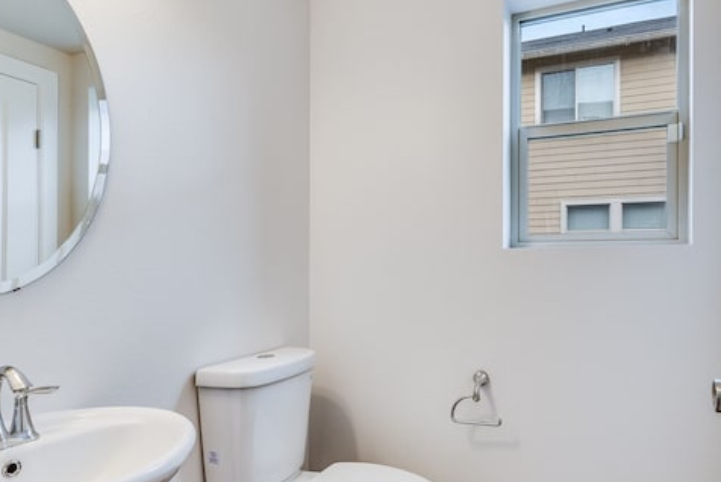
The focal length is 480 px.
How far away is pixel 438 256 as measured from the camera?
1777mm

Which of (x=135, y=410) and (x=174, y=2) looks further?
(x=174, y=2)

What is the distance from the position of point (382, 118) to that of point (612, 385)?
4.16ft

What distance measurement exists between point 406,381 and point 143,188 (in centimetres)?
111

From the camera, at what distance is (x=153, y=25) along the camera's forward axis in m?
1.42

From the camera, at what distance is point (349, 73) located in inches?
79.0

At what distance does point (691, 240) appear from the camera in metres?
1.40

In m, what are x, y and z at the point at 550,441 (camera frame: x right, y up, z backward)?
(0.64, -0.68, -1.54)

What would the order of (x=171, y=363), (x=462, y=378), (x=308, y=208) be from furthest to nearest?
(x=308, y=208) > (x=462, y=378) > (x=171, y=363)

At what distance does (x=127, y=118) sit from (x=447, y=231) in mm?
1058

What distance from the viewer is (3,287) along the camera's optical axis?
105cm

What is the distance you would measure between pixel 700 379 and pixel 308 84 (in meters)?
1.78

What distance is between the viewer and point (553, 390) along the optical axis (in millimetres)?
1555

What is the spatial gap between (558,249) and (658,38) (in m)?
0.82

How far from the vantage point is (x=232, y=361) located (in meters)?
1.56

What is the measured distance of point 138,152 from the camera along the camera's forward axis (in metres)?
1.36

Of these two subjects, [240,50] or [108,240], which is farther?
[240,50]

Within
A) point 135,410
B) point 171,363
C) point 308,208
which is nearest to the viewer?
point 135,410

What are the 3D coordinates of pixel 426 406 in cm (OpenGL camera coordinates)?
(25, -62, -176)

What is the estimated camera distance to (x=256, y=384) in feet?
4.69

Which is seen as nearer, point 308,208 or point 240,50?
point 240,50

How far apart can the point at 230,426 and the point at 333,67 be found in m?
1.42

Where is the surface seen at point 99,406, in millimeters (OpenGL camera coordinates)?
(-633, -407, -1208)
